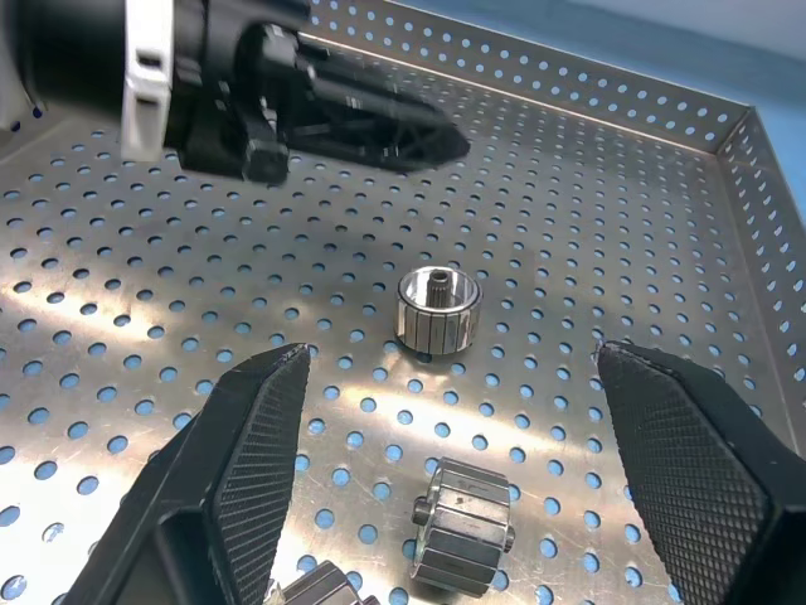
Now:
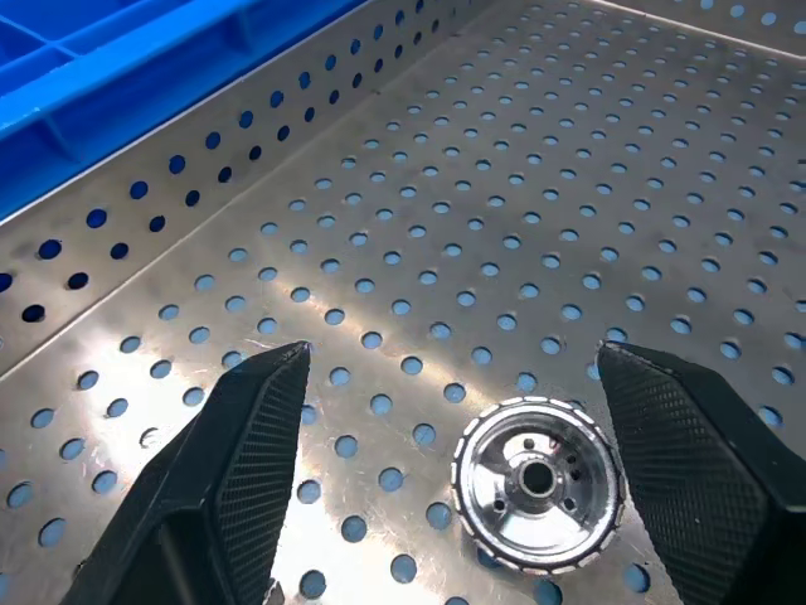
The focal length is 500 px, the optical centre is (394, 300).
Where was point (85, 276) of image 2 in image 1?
out of view
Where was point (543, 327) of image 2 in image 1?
[243, 215]
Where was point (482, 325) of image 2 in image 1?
[203, 219]
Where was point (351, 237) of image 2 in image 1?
[103, 180]
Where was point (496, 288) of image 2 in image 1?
[212, 198]
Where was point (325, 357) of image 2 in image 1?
[89, 247]
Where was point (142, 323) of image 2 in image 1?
out of view
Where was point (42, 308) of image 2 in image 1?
out of view
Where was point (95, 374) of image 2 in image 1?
out of view
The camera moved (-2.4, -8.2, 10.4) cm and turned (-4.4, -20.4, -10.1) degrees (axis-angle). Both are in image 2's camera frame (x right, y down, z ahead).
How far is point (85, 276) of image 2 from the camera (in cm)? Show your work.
In image 1: out of view, so can't triangulate
Depth: about 17.0 cm
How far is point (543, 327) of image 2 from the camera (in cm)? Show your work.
In image 1: (243, 215)
Lens distortion: small
Corrected for the turn = (243, 215) rotated by (4.4, 20.4, 10.1) degrees = (444, 169)
Parallax in y = 169 - 327 = -158 px
Pixels from centre = 169 - 300 = -131 px
Depth = (focal length * move down - pixels from centre * move ahead) / parallax = (500 * (-8.2) - (-131) * 10.4) / (-158) = (-4100 - (-1362.4)) / (-158) = -2737.6 / (-158) = 17.3 cm
